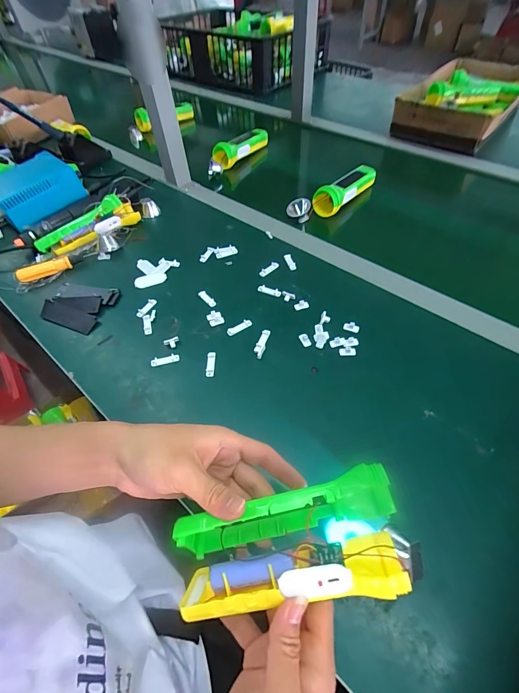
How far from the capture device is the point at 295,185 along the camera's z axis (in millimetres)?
1211

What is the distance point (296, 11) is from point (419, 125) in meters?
0.402

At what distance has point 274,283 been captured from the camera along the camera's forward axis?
20.22 inches

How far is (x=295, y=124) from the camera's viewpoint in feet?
3.338

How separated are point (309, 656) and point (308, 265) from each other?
0.472 meters

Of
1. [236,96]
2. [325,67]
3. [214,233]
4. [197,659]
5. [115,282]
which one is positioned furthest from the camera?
[325,67]

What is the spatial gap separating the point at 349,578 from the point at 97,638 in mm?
190

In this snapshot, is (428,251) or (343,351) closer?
(343,351)

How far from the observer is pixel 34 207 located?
607mm

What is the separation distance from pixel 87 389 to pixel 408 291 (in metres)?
0.484

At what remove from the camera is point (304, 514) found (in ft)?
0.824

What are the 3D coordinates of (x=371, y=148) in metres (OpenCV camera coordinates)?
(0.317, -0.562, 0.916)

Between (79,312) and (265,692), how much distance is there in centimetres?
48.5

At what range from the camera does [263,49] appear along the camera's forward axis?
1039 millimetres

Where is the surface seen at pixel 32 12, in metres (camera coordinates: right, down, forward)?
(-1.216, -1.786, 1.725)

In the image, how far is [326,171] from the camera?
3.465 feet

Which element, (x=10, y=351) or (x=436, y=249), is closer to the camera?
(x=436, y=249)

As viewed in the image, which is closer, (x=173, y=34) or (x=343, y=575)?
(x=343, y=575)

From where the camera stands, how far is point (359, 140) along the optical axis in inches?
36.03

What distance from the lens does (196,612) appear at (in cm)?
23.2

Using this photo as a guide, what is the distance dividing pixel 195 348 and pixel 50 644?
30.7 cm

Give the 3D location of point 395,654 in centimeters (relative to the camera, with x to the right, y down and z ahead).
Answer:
(10.8, 24.5, 25.7)

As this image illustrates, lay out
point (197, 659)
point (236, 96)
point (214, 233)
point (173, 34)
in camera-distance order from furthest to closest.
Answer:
point (173, 34) > point (236, 96) > point (214, 233) > point (197, 659)
